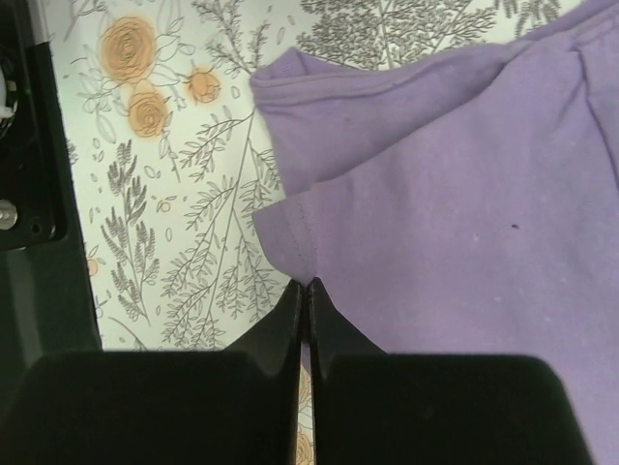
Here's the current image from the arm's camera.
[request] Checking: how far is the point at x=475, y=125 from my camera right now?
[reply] 175 mm.
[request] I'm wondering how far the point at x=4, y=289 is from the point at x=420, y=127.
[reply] About 289 mm.
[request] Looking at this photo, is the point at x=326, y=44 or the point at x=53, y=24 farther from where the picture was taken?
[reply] Farther: the point at x=53, y=24
